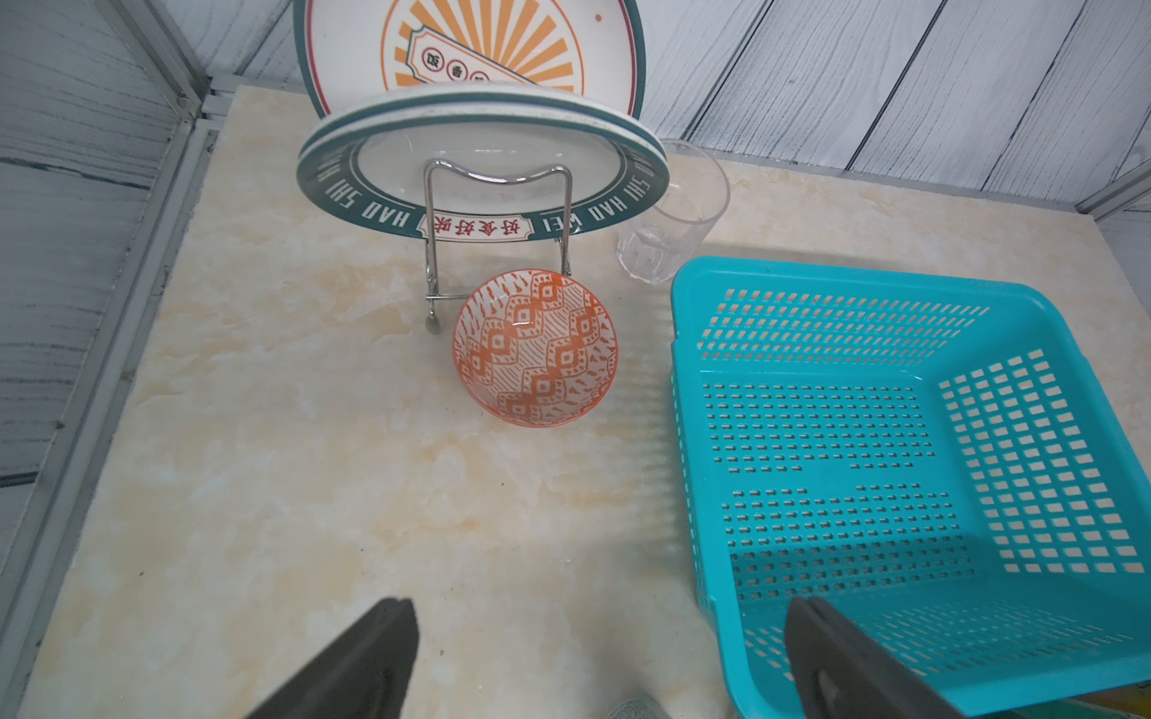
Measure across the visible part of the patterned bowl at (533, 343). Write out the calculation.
True span ≈ 11.6 cm
Edges: (453, 348), (617, 348)
Span in pixels = 617 − 453 = 164 px
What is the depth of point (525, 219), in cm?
30.5
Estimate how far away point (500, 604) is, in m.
0.274
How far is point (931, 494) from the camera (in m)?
0.369
